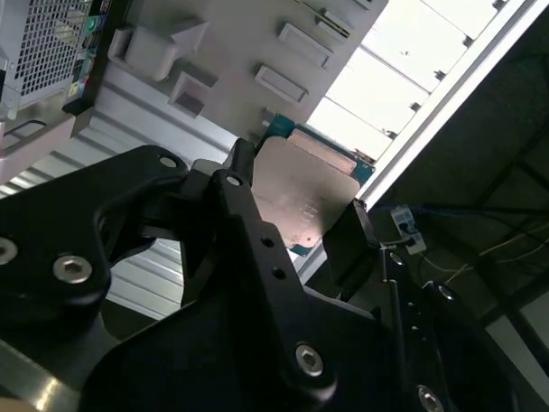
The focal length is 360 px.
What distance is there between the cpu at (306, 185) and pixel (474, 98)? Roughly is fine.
50 inches

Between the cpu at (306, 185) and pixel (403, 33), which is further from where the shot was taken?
pixel (403, 33)

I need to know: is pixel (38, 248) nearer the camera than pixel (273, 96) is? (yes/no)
yes

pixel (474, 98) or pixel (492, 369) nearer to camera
pixel (492, 369)

